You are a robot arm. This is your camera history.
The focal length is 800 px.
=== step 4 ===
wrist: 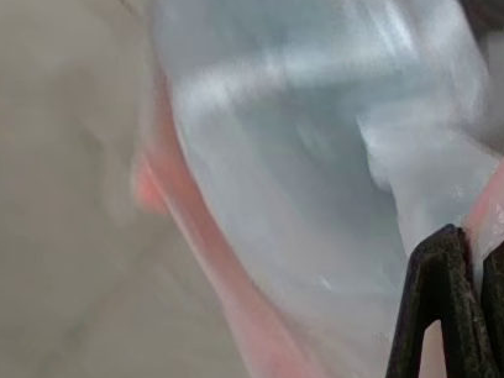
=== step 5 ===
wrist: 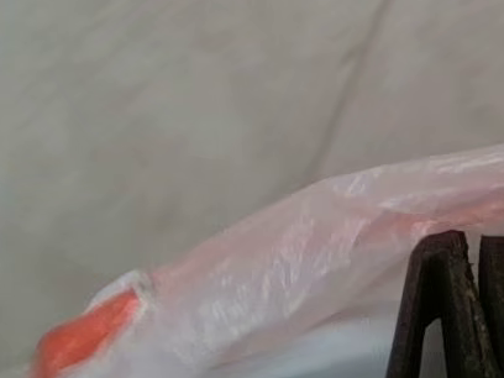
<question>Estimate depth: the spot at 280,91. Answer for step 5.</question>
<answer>Depth: 44.0 cm.</answer>
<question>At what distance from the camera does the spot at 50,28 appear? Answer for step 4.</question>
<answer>57.5 cm from the camera.</answer>
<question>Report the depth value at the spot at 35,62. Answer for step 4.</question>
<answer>Close to 57.7 cm.</answer>
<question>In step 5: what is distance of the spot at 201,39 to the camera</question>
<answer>About 46.7 cm.</answer>
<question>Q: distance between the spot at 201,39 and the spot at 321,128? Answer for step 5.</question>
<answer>9.1 cm or so.</answer>
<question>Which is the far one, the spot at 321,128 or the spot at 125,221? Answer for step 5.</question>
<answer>The spot at 125,221, it's more distant.</answer>
